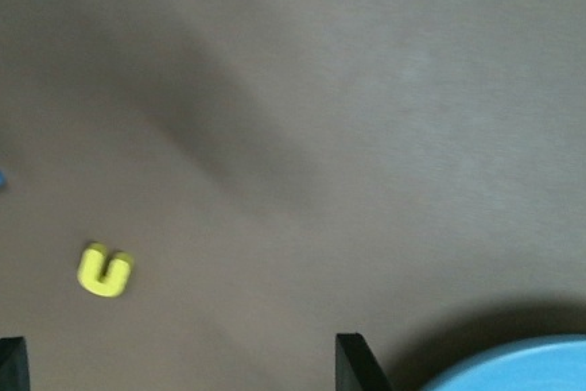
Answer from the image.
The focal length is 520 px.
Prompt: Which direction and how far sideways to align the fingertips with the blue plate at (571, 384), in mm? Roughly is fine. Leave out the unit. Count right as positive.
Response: 189

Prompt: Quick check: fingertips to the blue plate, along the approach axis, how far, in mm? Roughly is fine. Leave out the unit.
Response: 85

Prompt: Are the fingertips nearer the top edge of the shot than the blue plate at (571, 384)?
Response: yes

